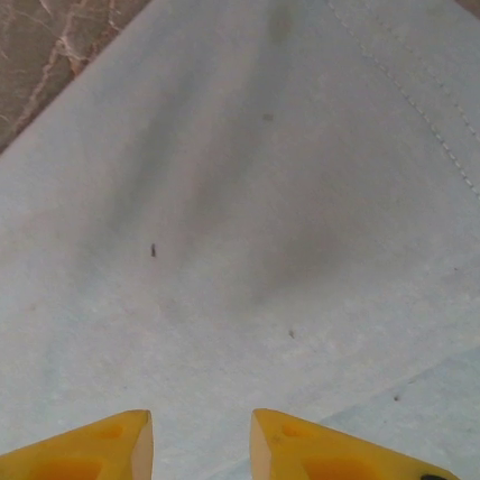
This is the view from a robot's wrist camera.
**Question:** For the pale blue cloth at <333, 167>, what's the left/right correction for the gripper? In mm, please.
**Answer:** right: 37 mm

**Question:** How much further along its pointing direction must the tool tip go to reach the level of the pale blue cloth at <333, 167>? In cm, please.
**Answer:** approx. 5.4 cm

